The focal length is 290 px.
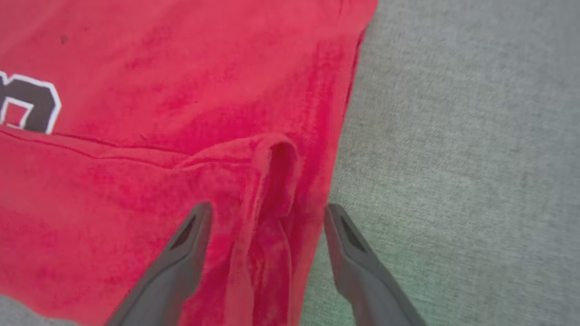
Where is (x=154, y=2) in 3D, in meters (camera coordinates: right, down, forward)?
(-0.071, -0.084, 0.143)

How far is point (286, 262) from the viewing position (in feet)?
0.37

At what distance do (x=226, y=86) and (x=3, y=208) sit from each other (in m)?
0.12

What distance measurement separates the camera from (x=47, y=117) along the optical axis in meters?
0.13

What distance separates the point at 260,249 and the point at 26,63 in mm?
161

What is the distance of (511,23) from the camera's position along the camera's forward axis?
149 millimetres

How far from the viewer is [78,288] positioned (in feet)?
0.37

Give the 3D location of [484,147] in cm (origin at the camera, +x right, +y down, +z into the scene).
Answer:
(8.3, -0.7, 13.1)

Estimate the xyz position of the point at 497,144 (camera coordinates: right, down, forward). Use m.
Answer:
(0.089, -0.008, 0.131)

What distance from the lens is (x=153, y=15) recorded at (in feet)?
0.46

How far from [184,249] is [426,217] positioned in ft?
0.32

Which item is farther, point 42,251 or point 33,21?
point 33,21

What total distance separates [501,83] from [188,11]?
15.4 cm

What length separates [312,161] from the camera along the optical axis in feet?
0.40

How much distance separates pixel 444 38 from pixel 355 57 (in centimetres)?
4.6

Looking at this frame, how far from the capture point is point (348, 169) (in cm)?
12.8

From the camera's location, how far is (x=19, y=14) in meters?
0.15

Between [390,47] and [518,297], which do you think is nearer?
[518,297]

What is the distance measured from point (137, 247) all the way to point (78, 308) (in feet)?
0.12

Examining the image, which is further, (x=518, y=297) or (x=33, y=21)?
(x=33, y=21)

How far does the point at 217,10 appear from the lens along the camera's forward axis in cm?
14.2
